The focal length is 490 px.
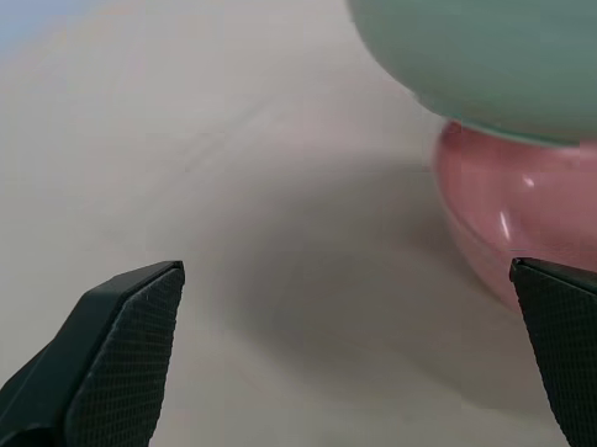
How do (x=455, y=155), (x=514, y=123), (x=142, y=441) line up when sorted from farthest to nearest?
(x=455, y=155), (x=514, y=123), (x=142, y=441)

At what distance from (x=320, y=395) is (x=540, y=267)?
0.119 metres

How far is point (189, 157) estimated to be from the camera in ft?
1.060

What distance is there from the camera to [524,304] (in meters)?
0.095

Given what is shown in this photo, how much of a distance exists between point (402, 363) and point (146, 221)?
17.4 centimetres

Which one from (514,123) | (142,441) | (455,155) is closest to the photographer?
(142,441)

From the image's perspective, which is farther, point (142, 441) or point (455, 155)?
point (455, 155)

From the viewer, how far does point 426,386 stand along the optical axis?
178 mm

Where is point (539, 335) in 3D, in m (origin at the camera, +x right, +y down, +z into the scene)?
(0.045, 0.021, 0.089)

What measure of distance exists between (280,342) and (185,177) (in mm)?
143

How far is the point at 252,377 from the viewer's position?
0.197 metres

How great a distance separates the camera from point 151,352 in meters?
0.080

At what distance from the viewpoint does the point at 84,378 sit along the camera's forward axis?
2.39 inches

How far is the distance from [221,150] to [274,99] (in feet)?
0.190

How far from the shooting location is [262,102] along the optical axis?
0.344 metres

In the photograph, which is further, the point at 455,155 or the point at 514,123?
the point at 455,155

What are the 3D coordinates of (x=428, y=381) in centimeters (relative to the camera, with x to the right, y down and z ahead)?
(4.8, 5.9, 17.9)

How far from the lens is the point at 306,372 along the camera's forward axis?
19.5cm

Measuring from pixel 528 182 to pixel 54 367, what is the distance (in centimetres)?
22.0

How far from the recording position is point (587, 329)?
0.075m

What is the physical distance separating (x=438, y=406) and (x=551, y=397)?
0.307ft

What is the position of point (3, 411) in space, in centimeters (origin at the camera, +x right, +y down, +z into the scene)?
(-3.5, 2.3, 5.7)
